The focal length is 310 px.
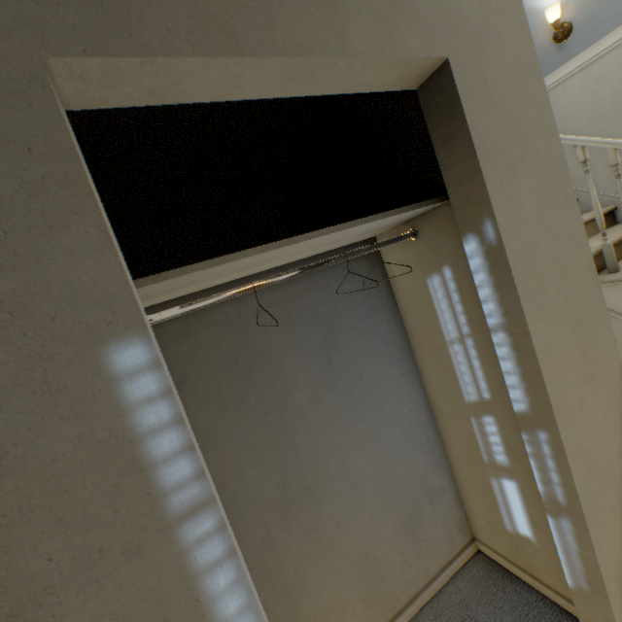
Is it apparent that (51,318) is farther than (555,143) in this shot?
No

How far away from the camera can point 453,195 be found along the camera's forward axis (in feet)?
3.11

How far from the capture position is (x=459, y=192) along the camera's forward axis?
93 cm

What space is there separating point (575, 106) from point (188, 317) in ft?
12.4

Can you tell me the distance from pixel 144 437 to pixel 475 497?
1.71 metres

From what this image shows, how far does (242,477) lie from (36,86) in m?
1.25

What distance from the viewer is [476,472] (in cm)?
151

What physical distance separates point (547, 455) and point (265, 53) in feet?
4.32

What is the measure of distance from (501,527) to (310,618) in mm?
964

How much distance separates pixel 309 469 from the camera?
1.33 meters

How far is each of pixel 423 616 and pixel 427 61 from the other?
7.27ft

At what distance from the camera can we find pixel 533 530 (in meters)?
1.33

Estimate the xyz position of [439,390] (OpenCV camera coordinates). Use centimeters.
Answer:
(63, 39, 153)

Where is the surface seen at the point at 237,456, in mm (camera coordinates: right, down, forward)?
(-286, 566, 1212)

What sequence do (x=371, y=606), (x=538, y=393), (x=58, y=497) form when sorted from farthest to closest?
(x=371, y=606)
(x=538, y=393)
(x=58, y=497)

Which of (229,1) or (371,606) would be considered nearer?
(229,1)

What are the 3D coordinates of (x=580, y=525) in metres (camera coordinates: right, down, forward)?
(0.83, 0.66, 0.96)

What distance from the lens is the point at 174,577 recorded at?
0.48m

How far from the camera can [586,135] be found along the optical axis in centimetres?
281

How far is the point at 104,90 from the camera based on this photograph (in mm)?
555

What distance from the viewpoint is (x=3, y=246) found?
43cm

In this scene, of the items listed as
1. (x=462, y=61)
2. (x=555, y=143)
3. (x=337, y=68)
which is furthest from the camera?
(x=555, y=143)

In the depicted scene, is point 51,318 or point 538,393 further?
point 538,393
